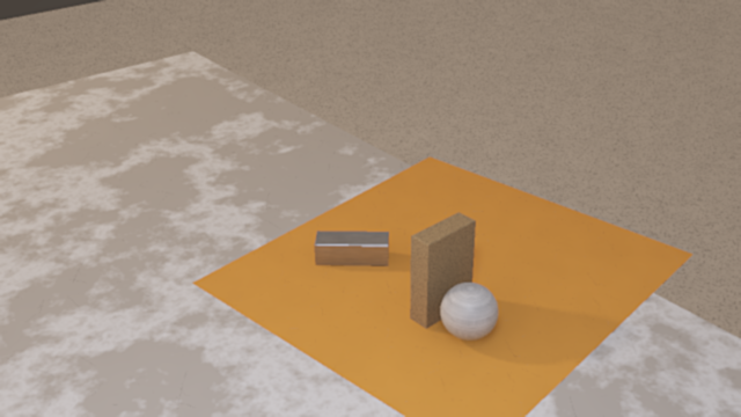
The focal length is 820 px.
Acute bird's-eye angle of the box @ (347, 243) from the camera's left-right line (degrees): 3
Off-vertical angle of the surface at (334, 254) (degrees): 0
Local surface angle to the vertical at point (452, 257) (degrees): 0
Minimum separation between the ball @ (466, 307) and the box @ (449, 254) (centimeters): 0.5
